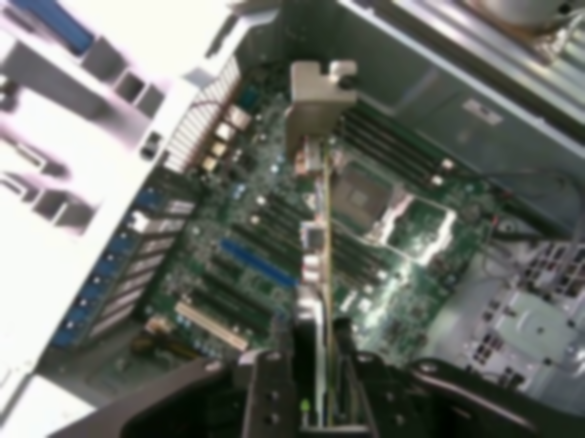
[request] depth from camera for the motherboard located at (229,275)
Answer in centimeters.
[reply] 38.7 cm
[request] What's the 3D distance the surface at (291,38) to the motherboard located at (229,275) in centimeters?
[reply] 24.0 cm
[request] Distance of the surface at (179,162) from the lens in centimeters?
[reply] 32.4 cm
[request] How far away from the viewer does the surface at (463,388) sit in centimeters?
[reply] 9.3 cm
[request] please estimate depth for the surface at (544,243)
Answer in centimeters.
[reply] 39.7 cm
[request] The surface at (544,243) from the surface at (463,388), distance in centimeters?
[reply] 38.6 cm
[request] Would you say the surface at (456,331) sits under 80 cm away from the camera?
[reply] Yep
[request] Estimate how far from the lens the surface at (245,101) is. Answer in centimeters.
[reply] 37.7 cm
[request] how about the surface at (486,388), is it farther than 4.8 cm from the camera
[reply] Yep
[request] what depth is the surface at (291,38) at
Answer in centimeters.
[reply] 32.0 cm
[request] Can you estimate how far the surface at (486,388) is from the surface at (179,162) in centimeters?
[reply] 29.3 cm
